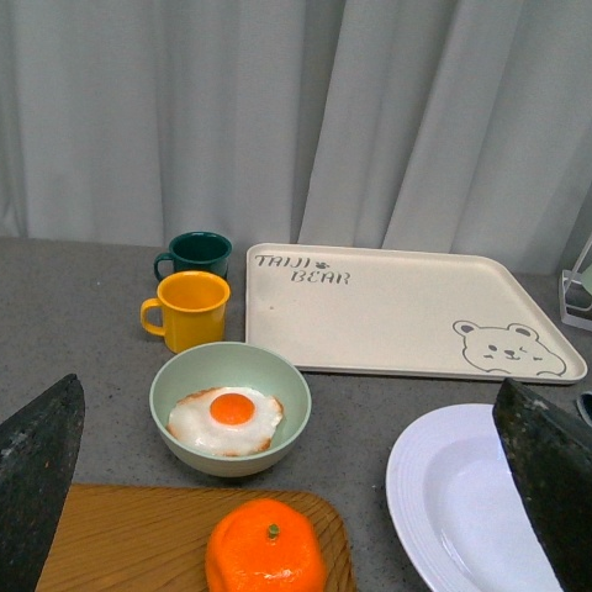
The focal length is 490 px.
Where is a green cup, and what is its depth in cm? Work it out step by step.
Pixel: (195, 252)
Opposite edges: (157, 256), (228, 255)
Size in the image = sqrt((228 - 157)^2 + (256 - 255)^2) = 71 px
Real size ≈ 8.8 cm
Distance from the camera = focal length * real size / size in the image = 490 * 8.8 / 71 = 60.7 cm
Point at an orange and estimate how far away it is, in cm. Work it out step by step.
Pixel: (263, 548)
Opposite edges: (207, 545), (318, 545)
Size in the image = 318 - 207 = 111 px
Real size ≈ 6.8 cm
Distance from the camera = focal length * real size / size in the image = 490 * 6.8 / 111 = 30.0 cm
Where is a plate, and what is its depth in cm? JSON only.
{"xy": [458, 514], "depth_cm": 38.8}
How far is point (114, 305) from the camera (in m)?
0.615
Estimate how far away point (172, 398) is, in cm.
44.0
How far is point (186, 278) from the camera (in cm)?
54.6
